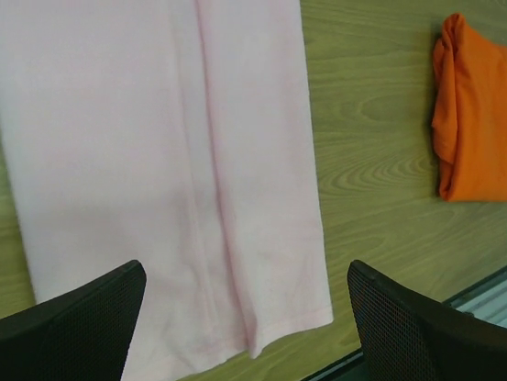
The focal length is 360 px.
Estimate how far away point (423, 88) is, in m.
0.432
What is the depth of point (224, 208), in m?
0.294
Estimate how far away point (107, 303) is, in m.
0.115
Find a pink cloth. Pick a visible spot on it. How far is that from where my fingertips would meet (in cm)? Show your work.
Where the fingertips would meet: pixel (243, 270), depth ≈ 14.9 cm
Pink cloth: pixel (153, 117), depth ≈ 25.8 cm
Ahead = object depth − fingertip depth = 25.8 − 14.9 = 10.9 cm
Right of the fingertips ≈ -7.0 cm
Down from the fingertips ≈ -9.6 cm
Total distance = √(ahead² + right² + down²) = √(10.9² + (-7.0)² + (-9.6)²) = 16.1 cm
